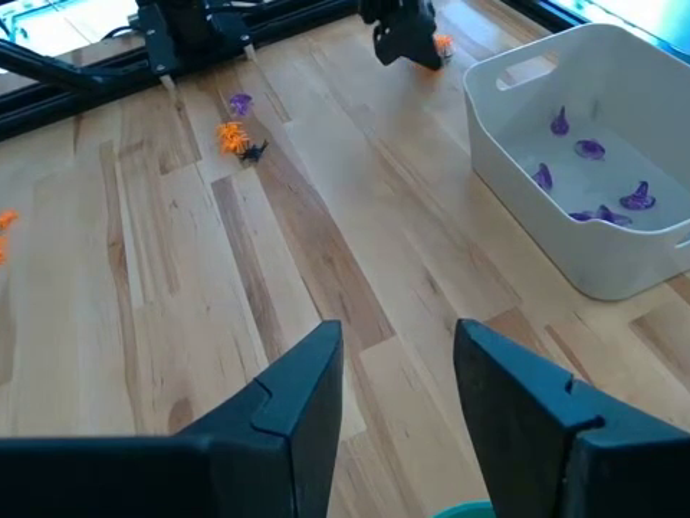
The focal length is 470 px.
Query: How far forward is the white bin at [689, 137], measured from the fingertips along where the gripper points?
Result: 25.1 centimetres
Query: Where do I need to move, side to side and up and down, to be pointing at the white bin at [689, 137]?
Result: right by 22.8 centimetres, up by 2.0 centimetres
